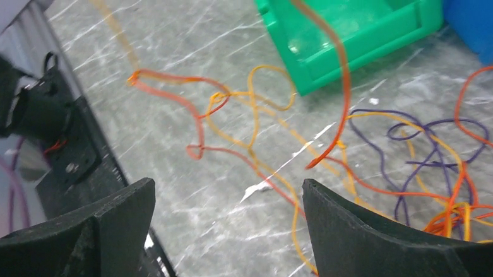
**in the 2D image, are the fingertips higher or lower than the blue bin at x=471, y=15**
lower

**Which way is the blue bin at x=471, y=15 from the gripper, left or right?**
right

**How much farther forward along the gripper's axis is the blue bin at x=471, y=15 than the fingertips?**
about 0.12 m

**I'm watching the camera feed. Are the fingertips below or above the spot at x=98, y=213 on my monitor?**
above

